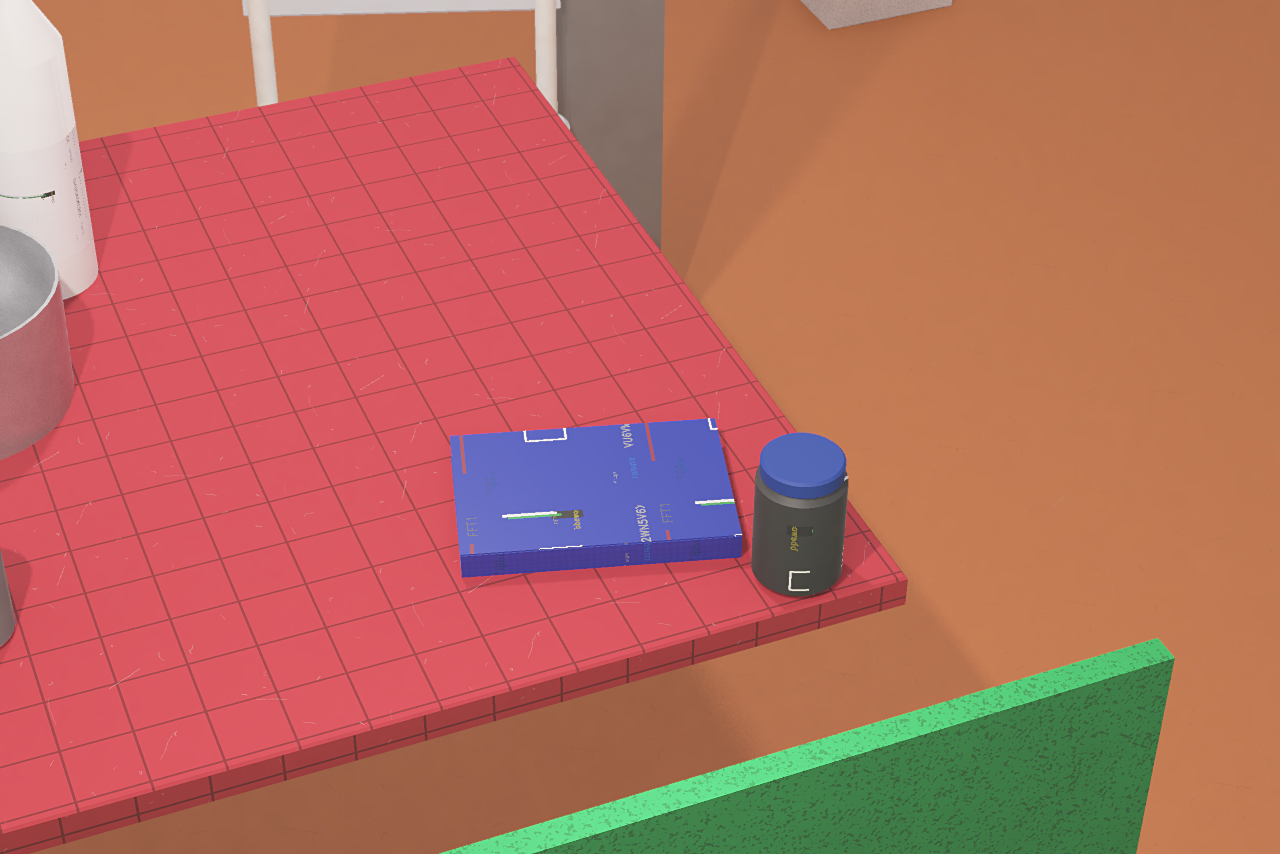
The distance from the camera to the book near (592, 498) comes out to 1.89 m.
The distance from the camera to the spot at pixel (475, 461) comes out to 1.93 m.
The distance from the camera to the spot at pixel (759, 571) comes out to 1.84 m.
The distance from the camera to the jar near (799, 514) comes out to 1.78 m.
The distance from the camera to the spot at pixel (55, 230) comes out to 2.10 m.
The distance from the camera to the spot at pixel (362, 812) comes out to 2.92 m.
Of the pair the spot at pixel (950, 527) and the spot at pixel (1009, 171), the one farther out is the spot at pixel (1009, 171).
